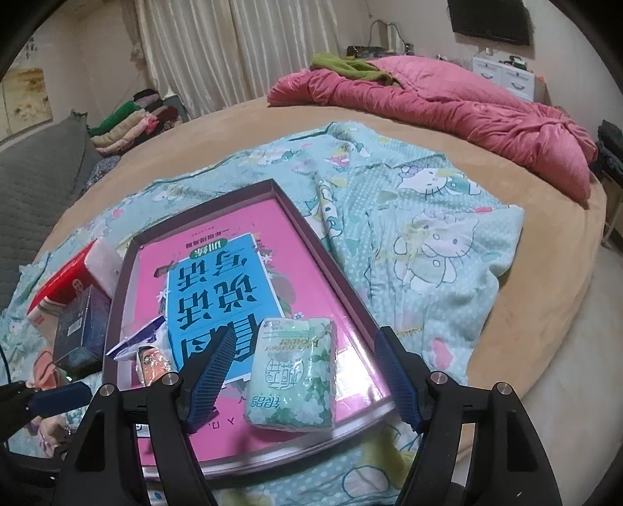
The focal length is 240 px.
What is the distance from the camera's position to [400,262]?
0.205 m

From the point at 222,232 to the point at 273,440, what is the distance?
0.241 metres

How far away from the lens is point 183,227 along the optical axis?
301 millimetres

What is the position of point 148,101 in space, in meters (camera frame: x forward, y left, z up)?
(1.459, 1.461, 1.520)

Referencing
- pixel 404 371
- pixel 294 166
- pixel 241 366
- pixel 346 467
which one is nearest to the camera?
pixel 404 371

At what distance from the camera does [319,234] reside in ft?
0.837

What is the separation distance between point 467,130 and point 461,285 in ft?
1.520

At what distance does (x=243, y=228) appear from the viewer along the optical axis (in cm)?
28.7

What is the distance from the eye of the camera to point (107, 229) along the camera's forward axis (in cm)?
40.8

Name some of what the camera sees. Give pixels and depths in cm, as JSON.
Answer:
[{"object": "Hello Kitty cloth", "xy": [421, 241], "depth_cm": 22.1}, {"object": "crumpled blue-white snack wrapper", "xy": [144, 346], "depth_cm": 15.2}, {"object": "pale green tissue pack", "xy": [292, 374], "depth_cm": 12.8}, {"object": "pink quilt", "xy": [448, 105], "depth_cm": 40.7}, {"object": "shallow purple-rimmed box", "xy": [331, 269], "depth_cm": 19.7}]

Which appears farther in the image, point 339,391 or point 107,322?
point 107,322

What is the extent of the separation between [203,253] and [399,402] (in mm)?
257

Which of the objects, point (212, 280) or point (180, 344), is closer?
point (180, 344)

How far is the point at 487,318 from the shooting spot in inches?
6.25

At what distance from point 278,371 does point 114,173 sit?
127.0 centimetres

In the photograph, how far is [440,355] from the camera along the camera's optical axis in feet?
0.494

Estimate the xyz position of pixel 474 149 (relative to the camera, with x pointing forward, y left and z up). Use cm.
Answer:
(38.1, -36.0, 25.3)

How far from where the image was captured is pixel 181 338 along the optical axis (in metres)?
0.190
